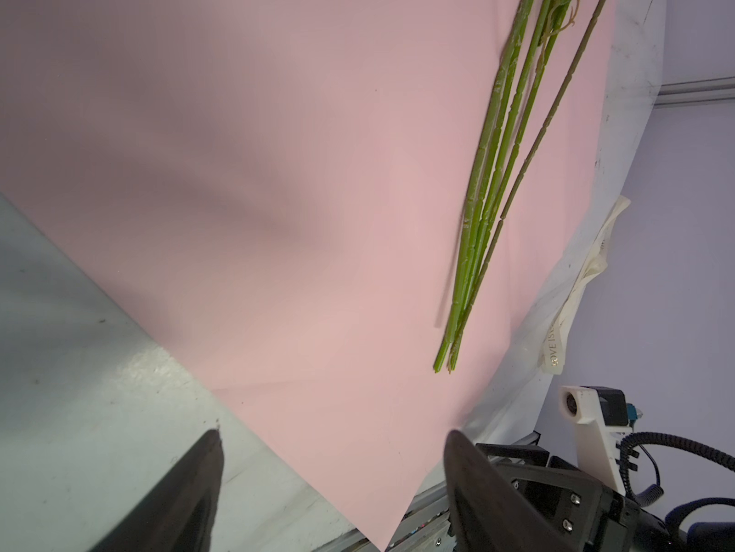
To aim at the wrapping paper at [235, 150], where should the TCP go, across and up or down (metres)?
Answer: Left by 0.037 m; up by 0.073 m
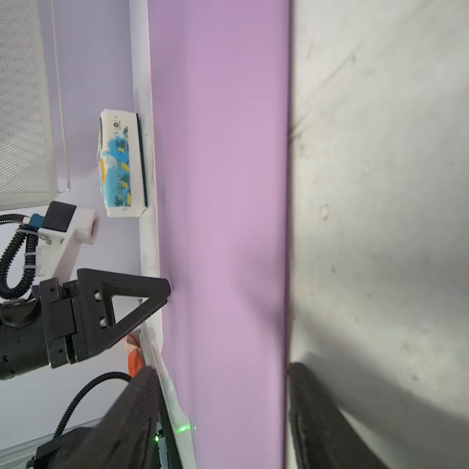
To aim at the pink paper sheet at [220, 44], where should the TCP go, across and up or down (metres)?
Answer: Right by 0.002 m; up by 0.103 m
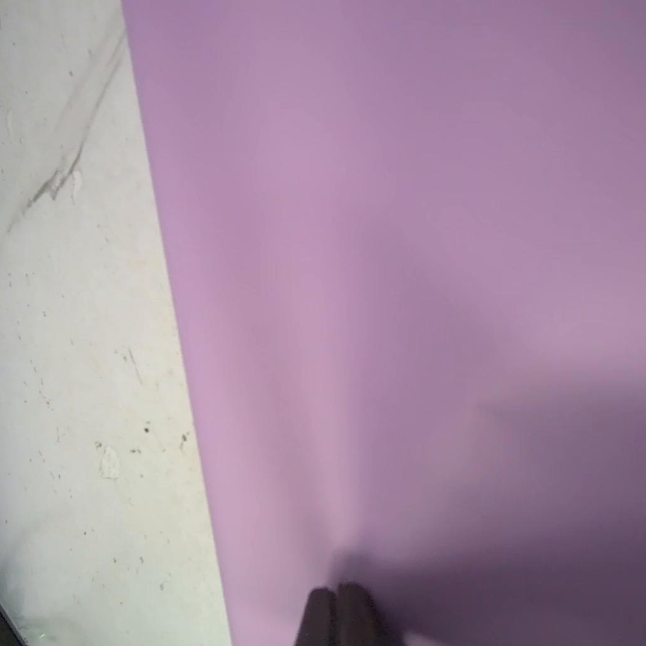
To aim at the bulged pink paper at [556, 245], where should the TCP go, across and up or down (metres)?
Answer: Right by 0.032 m; up by 0.075 m
